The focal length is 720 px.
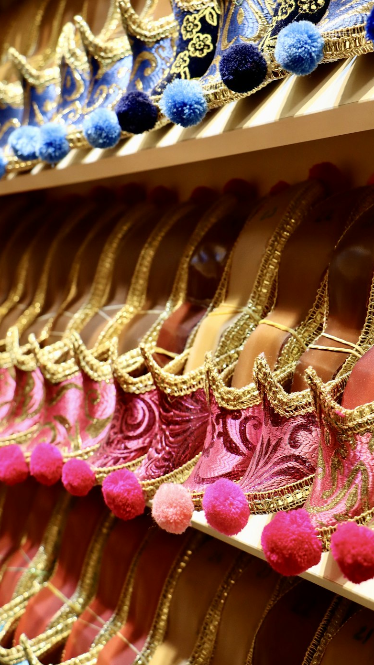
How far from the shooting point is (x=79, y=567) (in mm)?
1116

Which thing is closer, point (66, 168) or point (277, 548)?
point (277, 548)

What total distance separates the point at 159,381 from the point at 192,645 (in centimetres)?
35

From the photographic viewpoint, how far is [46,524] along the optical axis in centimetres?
121

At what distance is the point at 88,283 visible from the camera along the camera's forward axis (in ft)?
3.93

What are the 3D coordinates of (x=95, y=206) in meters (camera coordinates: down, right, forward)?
(-0.23, -0.16, 1.31)

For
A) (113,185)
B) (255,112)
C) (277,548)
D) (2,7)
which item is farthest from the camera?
(2,7)

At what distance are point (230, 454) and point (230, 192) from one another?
47 centimetres

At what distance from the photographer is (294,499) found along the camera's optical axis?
0.65m

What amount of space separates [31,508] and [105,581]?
0.25 meters

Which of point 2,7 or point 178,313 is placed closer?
point 178,313

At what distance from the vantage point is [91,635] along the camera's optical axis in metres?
1.02

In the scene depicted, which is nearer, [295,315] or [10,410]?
[295,315]

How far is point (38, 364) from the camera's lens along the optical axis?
1006 millimetres

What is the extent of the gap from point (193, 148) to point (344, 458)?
41 cm

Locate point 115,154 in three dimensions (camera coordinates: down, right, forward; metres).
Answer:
(-0.23, -0.09, 0.92)

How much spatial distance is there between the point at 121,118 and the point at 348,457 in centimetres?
47

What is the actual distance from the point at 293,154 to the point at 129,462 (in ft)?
1.58

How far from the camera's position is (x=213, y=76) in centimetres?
75

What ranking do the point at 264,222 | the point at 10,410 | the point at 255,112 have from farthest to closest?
the point at 10,410, the point at 264,222, the point at 255,112

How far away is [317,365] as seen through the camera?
0.72 meters

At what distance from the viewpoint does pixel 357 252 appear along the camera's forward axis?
0.73 meters

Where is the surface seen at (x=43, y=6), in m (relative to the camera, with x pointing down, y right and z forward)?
(-0.59, -0.26, 1.30)
